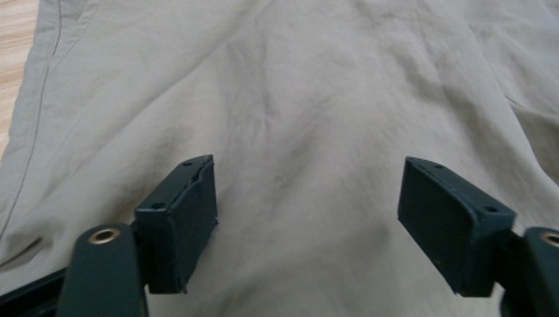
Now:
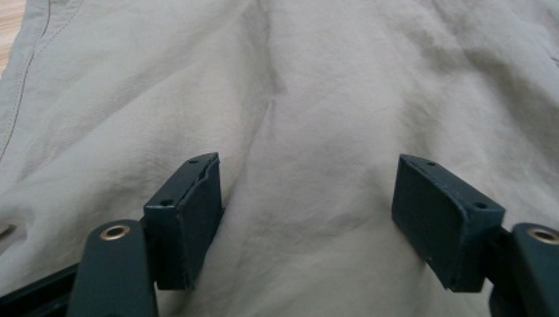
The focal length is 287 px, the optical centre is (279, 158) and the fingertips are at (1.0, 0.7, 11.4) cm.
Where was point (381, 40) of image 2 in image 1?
[372, 60]
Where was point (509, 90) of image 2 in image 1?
[474, 127]
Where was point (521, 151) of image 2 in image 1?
[479, 178]
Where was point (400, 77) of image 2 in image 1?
[385, 96]
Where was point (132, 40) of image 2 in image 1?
[140, 58]
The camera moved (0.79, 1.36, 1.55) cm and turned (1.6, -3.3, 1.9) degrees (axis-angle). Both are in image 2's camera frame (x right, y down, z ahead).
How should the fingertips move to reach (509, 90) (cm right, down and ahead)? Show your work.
Match in image 1: (474, 127)
Lens distortion: small
Without the rotation = (474, 127) rotated by (-1.6, 3.3, -1.9) degrees = (497, 127)
Shift in y = 127 - 90 = 37 px
Pixels from centre = 127 - 158 = -31 px
Depth = (focal length * move down - pixels from centre * move ahead) / shift = (287 * 1.36 - (-31) * 1.55) / 37 = (390.32 - (-48.05)) / 37 = 438.37 / 37 = 11.8 cm
Right of the camera = (x - centre x) * depth / focal length = (509 - 279) * 11.8 / 287 = 9.5 cm
Down from the camera = (y - centre y) * depth / focal length = (90 - 158) * 11.8 / 287 = -2.8 cm
Offset = (right, down, depth) - fingertips = (9.5, -2.8, 11.8) - (1.0, 0.7, 11.4) = (8.5, -3.5, 0.4) cm
Would the fingertips close on that exact spot? no
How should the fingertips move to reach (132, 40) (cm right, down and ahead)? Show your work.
Match in image 1: (140, 58)
Lens distortion: small
Without the rotation = (140, 58) rotated by (-1.6, 3.3, -1.9) degrees = (158, 74)
Shift in y = 74 - 40 = 34 px
Pixels from centre = 74 - 158 = -84 px
Depth = (focal length * move down - pixels from centre * move ahead) / shift = (287 * 1.36 - (-84) * 1.55) / 34 = (390.32 - (-130.2)) / 34 = 520.52 / 34 = 15.3 cm
Right of the camera = (x - centre x) * depth / focal length = (132 - 279) * 15.3 / 287 = -7.8 cm
Down from the camera = (y - centre y) * depth / focal length = (40 - 158) * 15.3 / 287 = -6.3 cm
Offset = (right, down, depth) - fingertips = (-7.8, -6.3, 15.3) - (1.0, 0.7, 11.4) = (-8.8, -7.0, 3.9) cm
Would the fingertips close on that exact spot? no
